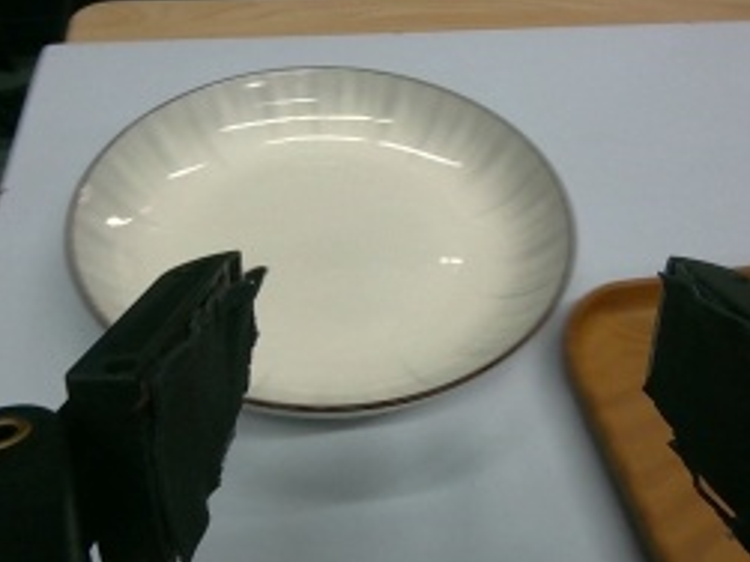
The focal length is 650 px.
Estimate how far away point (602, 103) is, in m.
0.352
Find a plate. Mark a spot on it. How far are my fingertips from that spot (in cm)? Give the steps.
Where the fingertips would meet: pixel (446, 321), depth: about 11.4 cm
Plate: pixel (333, 168), depth: about 29.2 cm
Forward = object depth - fingertip depth = 29.2 - 11.4 = 17.8 cm
Right of the fingertips: about -3.6 cm
Down from the fingertips: about -5.7 cm
Distance = sqrt(forward^2 + right^2 + down^2) = sqrt(17.8^2 + (-3.6)^2 + (-5.7)^2) = 19.0 cm
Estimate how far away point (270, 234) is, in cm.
26.4
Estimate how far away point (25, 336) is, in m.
0.229
